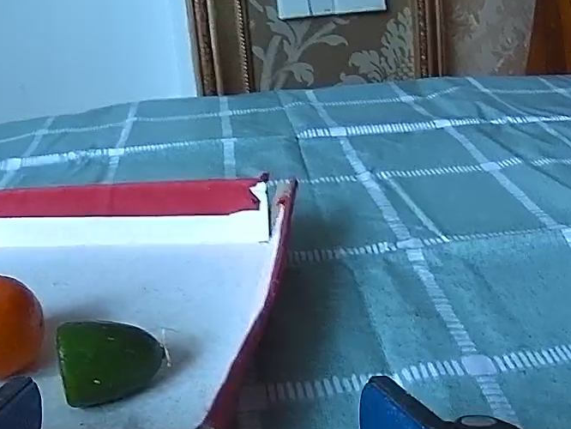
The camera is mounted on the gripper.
> Edge to edge, how wide is the cut green fruit located at [111, 360]?
A) 13.5 centimetres B) 7.3 centimetres C) 24.8 centimetres D) 4.0 centimetres
D)
> So which is further, the cut green fruit located at [111, 360] or the green checked cloth?
A) the green checked cloth B) the cut green fruit
A)
